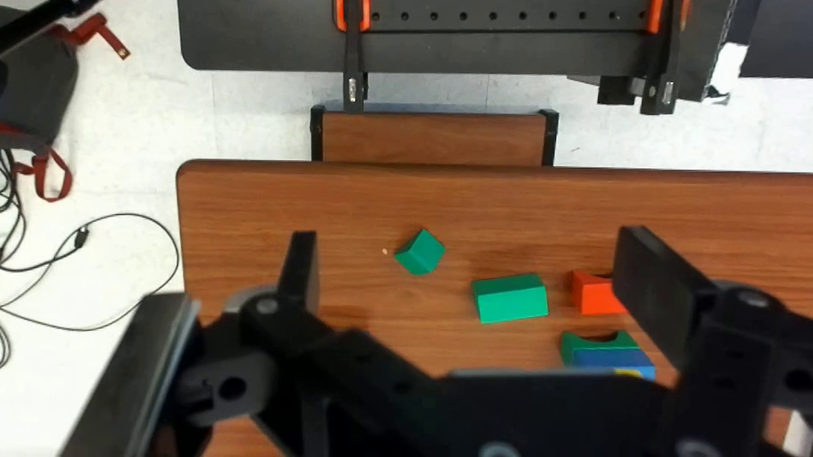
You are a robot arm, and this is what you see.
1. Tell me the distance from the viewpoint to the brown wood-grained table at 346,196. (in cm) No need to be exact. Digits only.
49
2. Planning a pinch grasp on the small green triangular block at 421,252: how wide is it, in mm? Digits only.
38
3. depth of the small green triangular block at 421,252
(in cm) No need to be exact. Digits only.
49
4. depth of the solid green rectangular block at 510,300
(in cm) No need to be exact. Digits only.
50
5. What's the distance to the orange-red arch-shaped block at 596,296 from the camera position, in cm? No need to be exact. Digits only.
49
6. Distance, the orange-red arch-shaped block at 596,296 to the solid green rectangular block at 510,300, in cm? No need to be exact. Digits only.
8
